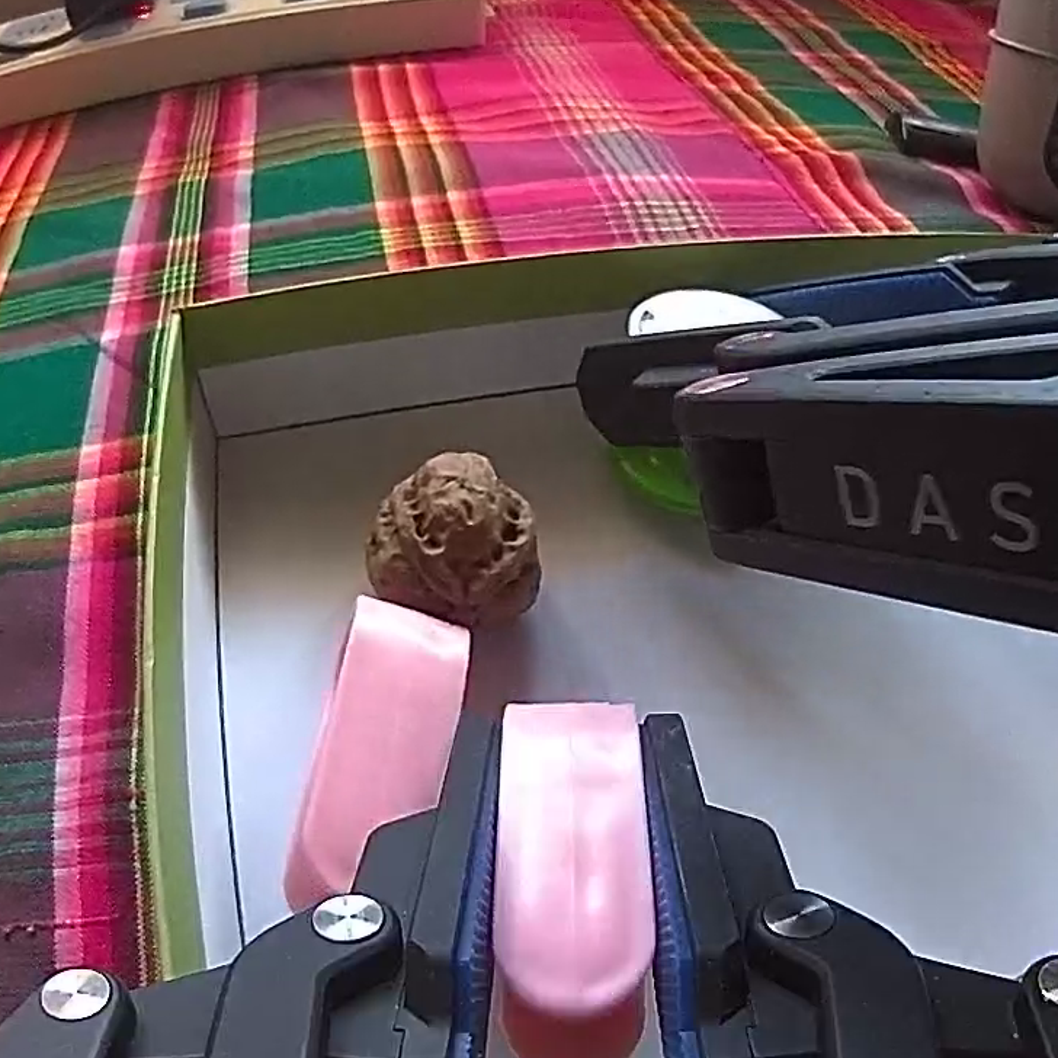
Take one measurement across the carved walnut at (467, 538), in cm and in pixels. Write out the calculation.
Physical span ≈ 2.7 cm
Edges: (378, 509), (540, 563)
Apparent span = √((540 − 378)² + (563 − 509)²) = 171 px
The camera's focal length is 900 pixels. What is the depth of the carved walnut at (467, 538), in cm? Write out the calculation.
Distance from the camera = focal length × physical span / apparent span = 900 × 2.7 / 171 = 14.2 cm
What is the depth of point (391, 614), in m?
0.12
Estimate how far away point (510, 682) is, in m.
0.15
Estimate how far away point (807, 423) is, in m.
0.07
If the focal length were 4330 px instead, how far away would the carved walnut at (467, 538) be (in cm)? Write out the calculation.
Distance from the camera = focal length × physical span / apparent span = 4330 × 2.7 / 171 = 68.4 cm
